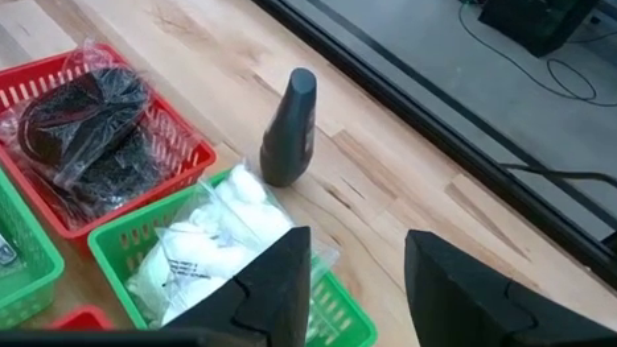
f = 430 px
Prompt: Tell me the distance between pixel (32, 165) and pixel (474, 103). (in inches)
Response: Approximately 83 in.

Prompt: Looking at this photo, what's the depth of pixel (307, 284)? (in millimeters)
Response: It's 92 mm away.

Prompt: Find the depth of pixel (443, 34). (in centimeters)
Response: Pixel (443, 34) sits about 247 cm away.

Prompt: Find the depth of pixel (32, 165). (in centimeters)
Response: Somewhere near 29 cm.

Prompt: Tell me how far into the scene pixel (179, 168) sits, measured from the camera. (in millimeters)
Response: Around 315 mm.

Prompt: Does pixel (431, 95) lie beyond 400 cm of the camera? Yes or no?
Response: no

